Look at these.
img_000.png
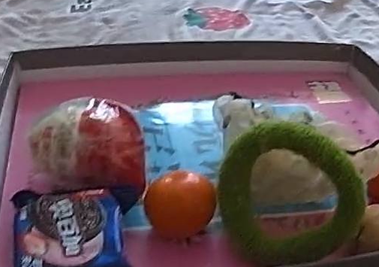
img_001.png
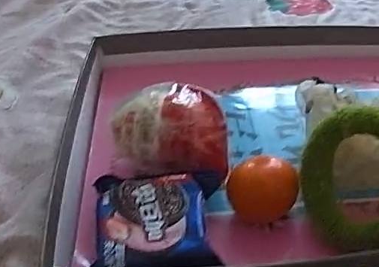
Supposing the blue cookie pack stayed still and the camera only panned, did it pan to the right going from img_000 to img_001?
no
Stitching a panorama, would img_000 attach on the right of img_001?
yes
